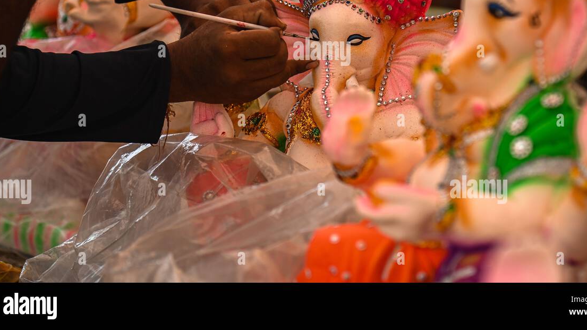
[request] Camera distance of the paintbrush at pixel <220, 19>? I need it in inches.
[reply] 53 in.
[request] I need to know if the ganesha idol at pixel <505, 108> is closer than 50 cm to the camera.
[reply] No.
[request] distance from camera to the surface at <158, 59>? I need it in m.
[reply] 1.37 m.
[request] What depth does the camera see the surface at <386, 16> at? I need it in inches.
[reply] 57 in.
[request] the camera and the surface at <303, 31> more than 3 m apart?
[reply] No.
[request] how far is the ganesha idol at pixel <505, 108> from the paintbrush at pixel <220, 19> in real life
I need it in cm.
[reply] 38 cm.
